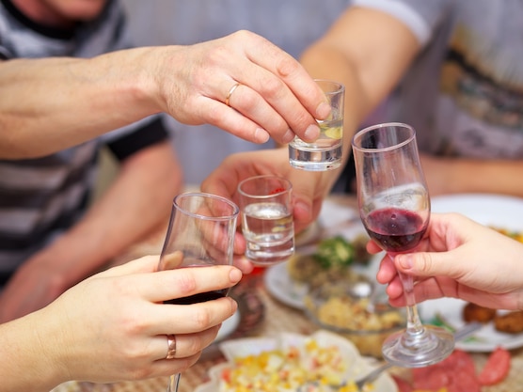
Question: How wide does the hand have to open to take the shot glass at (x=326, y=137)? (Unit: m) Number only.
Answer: 0.035

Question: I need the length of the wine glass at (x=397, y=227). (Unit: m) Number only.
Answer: 0.190

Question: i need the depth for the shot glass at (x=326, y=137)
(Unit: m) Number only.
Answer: 0.848

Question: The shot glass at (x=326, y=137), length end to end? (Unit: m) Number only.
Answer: 0.071

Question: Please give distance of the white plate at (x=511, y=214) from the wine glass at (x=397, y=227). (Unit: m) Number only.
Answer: 0.444

